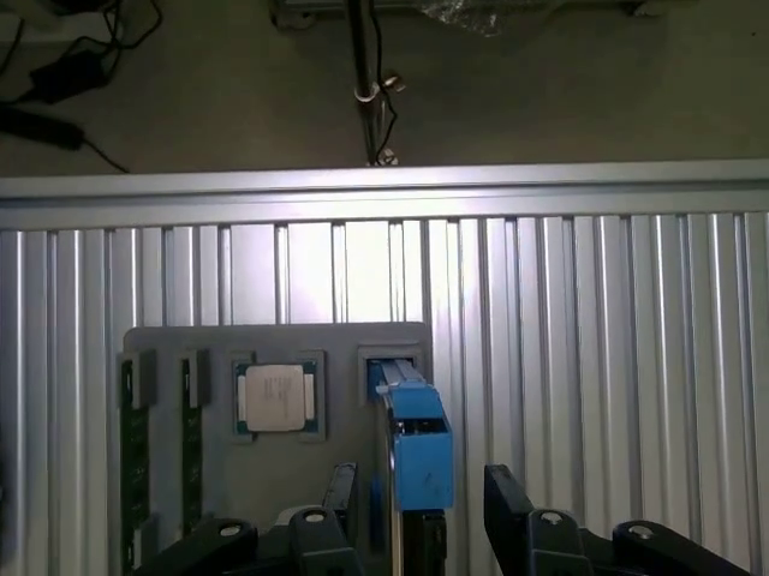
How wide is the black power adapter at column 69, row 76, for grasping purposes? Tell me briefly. That'd be about 9.1 cm.
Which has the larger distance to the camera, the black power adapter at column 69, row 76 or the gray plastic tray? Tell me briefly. Looks like the black power adapter.
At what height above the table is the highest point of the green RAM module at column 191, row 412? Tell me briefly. It reaches 2.6 cm.
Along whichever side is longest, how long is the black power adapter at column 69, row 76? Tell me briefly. I make the black power adapter at column 69, row 76 about 19.5 cm.
